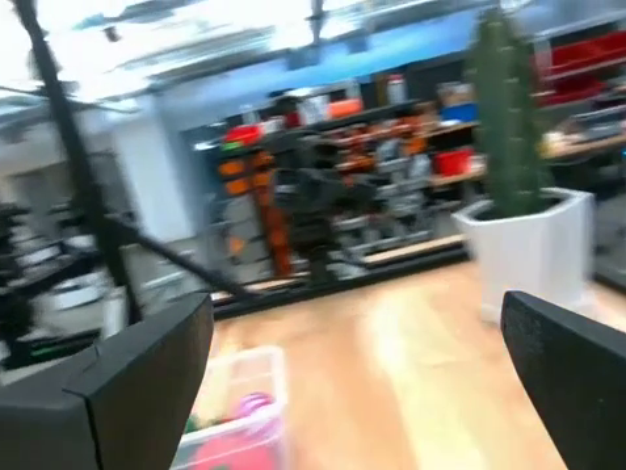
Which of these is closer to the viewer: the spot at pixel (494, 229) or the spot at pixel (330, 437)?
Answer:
The spot at pixel (330, 437) is closer to the camera.
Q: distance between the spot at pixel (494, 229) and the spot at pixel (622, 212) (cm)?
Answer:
About 313.7 centimeters.
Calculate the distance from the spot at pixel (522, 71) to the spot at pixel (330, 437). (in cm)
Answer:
Looks like 43.1 centimeters.
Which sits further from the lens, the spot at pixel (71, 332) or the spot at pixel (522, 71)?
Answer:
The spot at pixel (71, 332) is deeper.
